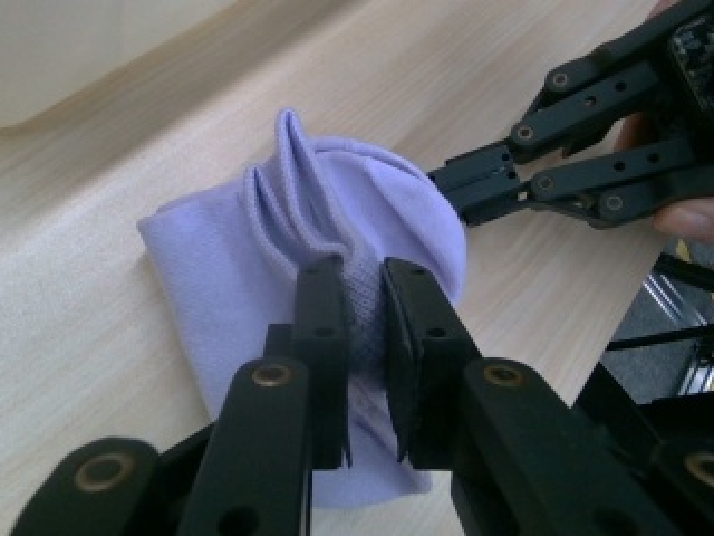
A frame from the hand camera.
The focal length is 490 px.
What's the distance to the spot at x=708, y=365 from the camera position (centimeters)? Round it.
106 cm.

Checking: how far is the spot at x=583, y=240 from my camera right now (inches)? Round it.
10 in.

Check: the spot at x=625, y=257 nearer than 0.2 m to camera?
No.

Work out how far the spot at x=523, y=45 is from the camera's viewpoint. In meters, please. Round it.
0.26 m.

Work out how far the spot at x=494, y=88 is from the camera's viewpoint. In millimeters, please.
241 mm.

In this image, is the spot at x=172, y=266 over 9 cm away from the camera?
Yes.

